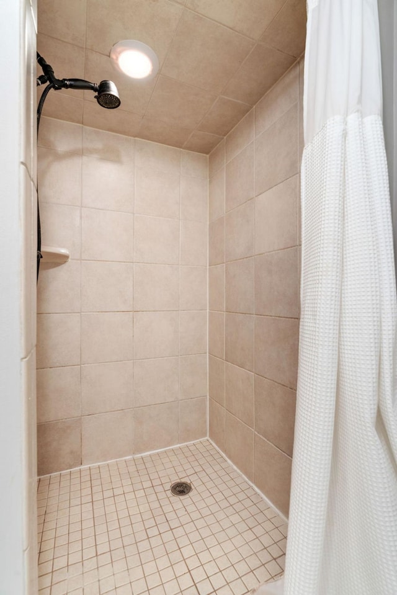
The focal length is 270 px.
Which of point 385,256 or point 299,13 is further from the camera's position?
point 299,13

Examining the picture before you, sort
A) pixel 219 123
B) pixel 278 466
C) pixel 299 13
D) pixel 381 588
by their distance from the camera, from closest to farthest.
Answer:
pixel 381 588 < pixel 299 13 < pixel 278 466 < pixel 219 123

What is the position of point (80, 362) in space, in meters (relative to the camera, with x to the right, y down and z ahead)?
(-0.63, 0.35, 1.44)

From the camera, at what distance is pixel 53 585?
85cm

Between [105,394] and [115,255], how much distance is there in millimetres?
779

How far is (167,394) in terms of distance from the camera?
1646mm

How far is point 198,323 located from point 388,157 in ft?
4.19

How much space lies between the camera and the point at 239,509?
1.17 metres

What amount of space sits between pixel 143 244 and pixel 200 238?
38 cm

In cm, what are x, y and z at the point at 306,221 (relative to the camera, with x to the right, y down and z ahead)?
(30, -21, 75)

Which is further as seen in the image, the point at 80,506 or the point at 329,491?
the point at 80,506

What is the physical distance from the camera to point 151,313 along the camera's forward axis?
5.27 feet

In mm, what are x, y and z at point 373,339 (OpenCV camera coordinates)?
(380, 92, 586)

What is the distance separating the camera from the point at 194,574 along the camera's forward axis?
0.89m

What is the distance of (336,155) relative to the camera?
0.64 metres

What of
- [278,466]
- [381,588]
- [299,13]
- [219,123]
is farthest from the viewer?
[219,123]

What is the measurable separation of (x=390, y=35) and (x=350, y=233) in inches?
20.2

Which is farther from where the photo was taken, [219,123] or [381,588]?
[219,123]

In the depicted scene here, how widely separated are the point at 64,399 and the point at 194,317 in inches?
33.4

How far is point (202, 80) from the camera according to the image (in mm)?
1139

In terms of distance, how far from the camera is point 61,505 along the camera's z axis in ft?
3.88

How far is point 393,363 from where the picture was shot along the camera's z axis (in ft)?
1.90

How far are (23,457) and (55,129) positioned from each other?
1528mm
